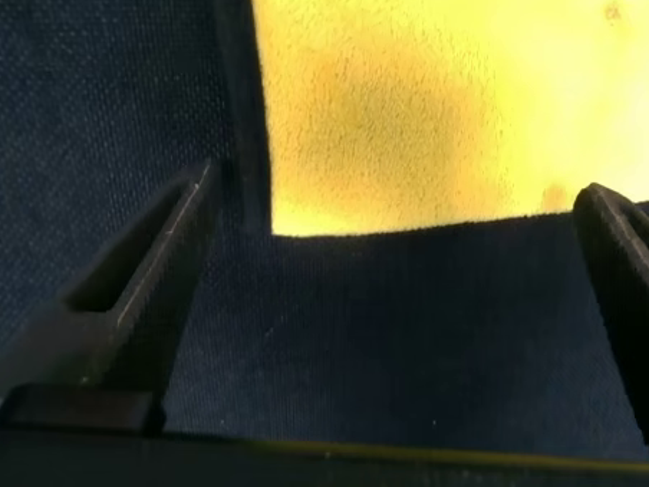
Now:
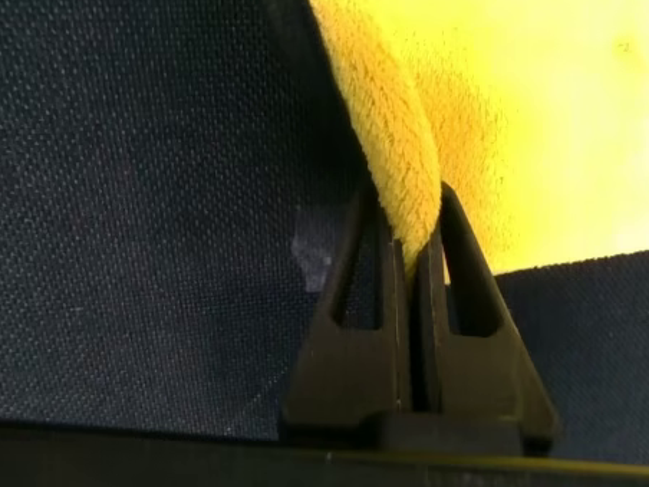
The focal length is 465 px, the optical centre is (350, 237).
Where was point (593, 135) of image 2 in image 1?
[582, 95]
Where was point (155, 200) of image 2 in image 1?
[184, 142]
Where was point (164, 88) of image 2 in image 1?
[193, 39]
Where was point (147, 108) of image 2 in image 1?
[178, 57]
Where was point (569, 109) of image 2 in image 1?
[560, 70]
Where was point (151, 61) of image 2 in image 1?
[182, 13]
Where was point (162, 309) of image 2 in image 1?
hidden
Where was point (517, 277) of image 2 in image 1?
[510, 228]
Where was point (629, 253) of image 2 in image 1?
hidden
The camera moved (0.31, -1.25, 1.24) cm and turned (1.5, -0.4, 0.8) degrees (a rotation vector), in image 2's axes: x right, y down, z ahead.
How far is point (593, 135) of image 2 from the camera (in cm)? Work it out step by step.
Same point in image 1: (582, 95)
Lens distortion: small
Without the rotation = (582, 95) rotated by (-1.5, 0.4, -0.8) degrees = (582, 105)
Disparity in y = 105 − 135 = -30 px
Pixels from centre = 105 − 237 = -132 px
Depth = (focal length × move down − pixels from centre × move ahead) / disparity = (465 × (-1.25) − (-132) × 1.24) / (-30) = (-581.25 − (-163.68)) / (-30) = -417.57 / (-30) = 13.9 cm
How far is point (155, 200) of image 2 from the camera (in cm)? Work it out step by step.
Same point in image 1: (184, 142)
Lens distortion: small
Without the rotation = (184, 142) rotated by (-1.5, 0.4, -0.8) degrees = (187, 157)
Disparity in y = 157 − 200 = -43 px
Pixels from centre = 157 − 237 = -80 px
Depth = (focal length × move down − pixels from centre × move ahead) / disparity = (465 × (-1.25) − (-80) × 1.24) / (-43) = (-581.25 − (-99.2)) / (-43) = -482.05 / (-43) = 11.2 cm
